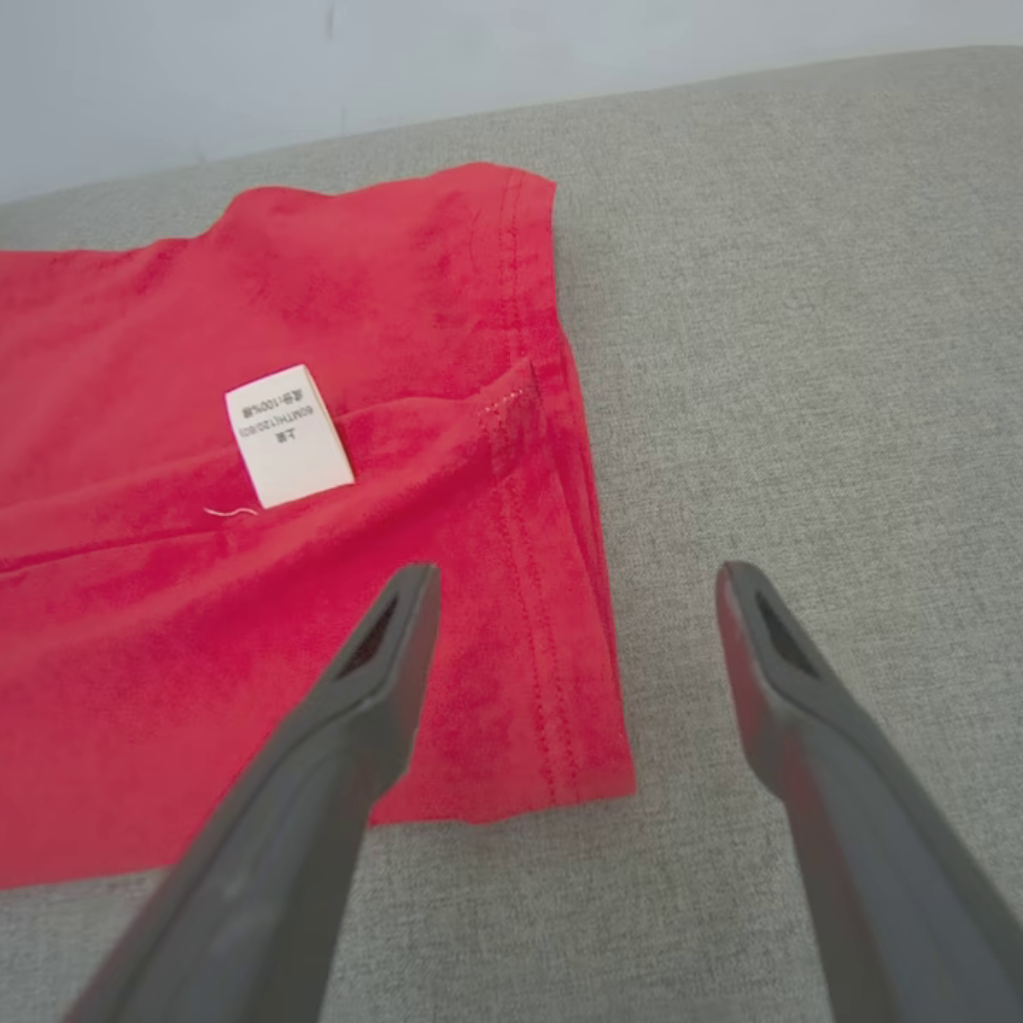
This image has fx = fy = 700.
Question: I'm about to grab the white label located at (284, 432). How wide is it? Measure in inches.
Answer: The white label located at (284, 432): about 1.0 in.

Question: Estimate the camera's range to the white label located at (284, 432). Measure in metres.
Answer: 0.177 m from the camera.

